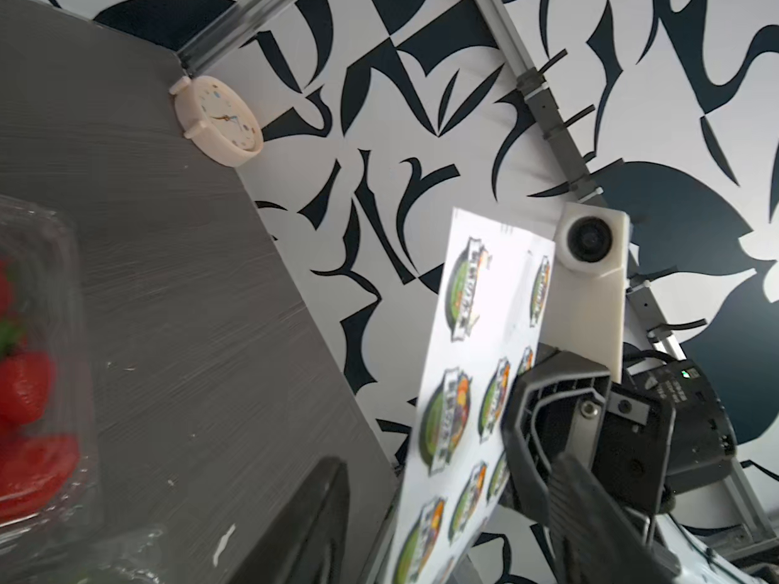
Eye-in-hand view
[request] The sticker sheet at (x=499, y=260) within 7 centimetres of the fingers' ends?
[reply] yes
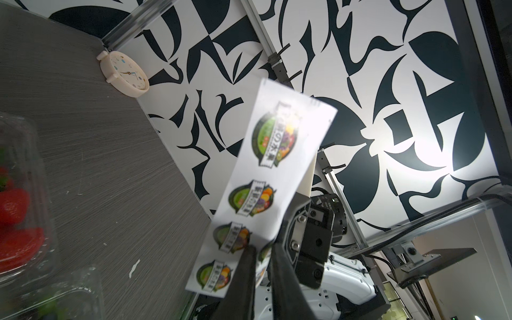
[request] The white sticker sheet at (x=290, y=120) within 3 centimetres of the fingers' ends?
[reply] no
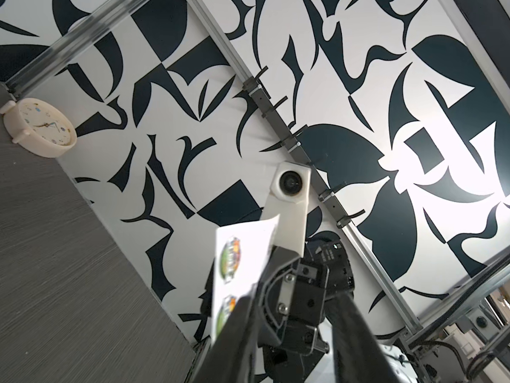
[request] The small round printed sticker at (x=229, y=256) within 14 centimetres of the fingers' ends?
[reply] yes
